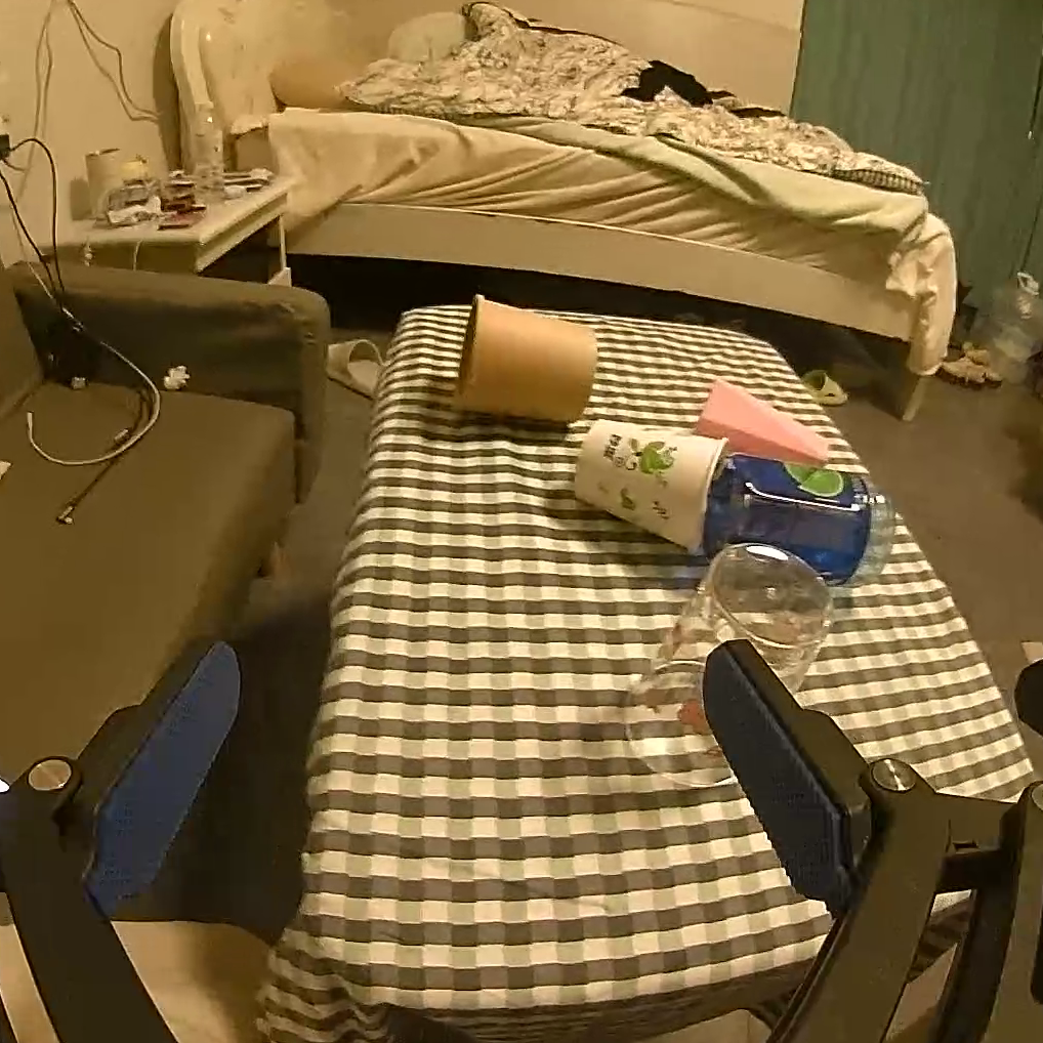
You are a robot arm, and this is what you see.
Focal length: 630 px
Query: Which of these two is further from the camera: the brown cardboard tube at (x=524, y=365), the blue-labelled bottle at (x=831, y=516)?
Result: The brown cardboard tube, I'd say.
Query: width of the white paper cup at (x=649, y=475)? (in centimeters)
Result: Best guess: 5.6 centimeters.
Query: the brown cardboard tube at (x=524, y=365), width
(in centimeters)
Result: Somewhere near 9.1 centimeters.
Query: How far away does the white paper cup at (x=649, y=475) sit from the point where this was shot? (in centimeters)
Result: 34.6 centimeters from the camera.
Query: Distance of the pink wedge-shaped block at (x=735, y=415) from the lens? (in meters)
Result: I'd say 0.392 meters.
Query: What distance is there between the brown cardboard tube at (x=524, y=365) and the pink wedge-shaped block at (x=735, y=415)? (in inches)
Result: They're about 5.7 inches apart.
